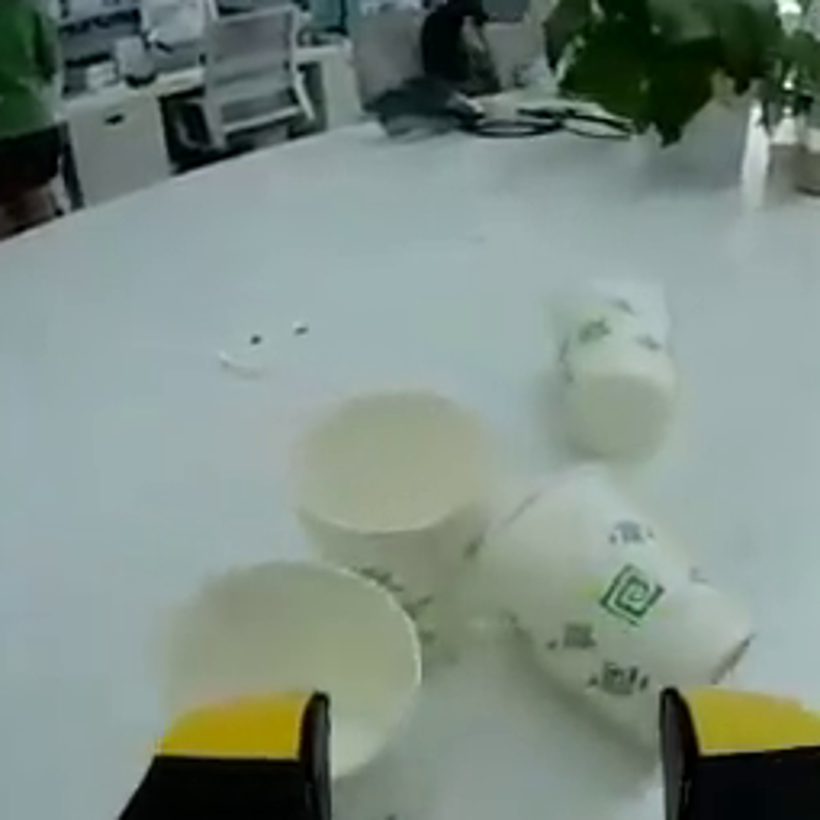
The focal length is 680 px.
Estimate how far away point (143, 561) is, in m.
0.286
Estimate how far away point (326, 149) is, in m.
0.983
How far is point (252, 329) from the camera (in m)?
0.480
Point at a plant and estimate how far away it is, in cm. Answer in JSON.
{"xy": [654, 40], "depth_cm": 67.1}
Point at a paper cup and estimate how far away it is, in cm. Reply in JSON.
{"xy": [397, 464], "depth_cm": 22.3}
